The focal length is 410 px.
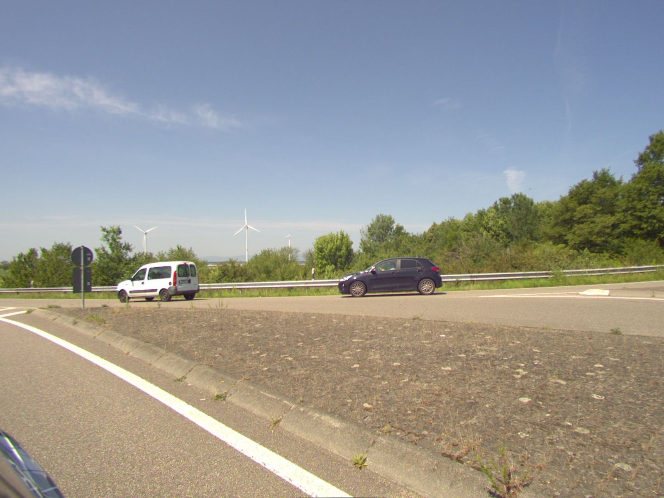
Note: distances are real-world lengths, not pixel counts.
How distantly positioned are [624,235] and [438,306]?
29096mm

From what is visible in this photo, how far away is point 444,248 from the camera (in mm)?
58583

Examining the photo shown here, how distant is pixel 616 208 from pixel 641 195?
7.19 ft

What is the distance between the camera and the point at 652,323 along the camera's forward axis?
720cm

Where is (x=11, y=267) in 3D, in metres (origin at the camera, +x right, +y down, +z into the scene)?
(-31.32, 1.73, 41.49)

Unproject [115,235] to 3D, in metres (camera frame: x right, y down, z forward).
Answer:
(-17.31, -1.03, 33.79)

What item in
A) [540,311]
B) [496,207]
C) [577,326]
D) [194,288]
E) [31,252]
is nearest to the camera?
[577,326]

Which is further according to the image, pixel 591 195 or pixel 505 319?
pixel 591 195

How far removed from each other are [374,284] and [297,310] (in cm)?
508

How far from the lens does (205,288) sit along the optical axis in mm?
18662

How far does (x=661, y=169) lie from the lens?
90.2ft

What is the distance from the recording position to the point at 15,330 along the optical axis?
9586mm

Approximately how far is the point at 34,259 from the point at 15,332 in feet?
134

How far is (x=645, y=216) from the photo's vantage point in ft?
91.4

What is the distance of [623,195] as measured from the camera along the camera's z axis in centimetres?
3168

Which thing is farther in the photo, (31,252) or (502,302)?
(31,252)

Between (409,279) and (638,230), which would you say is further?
(638,230)

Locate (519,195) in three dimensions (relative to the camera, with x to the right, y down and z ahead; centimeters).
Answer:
(3400, -940, 7394)

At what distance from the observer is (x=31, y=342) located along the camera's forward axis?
795cm

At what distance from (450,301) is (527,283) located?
323 inches

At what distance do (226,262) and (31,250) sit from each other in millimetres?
27743

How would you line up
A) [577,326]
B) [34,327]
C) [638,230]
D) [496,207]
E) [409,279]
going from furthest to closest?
1. [496,207]
2. [638,230]
3. [409,279]
4. [34,327]
5. [577,326]

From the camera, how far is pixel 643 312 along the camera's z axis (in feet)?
27.0
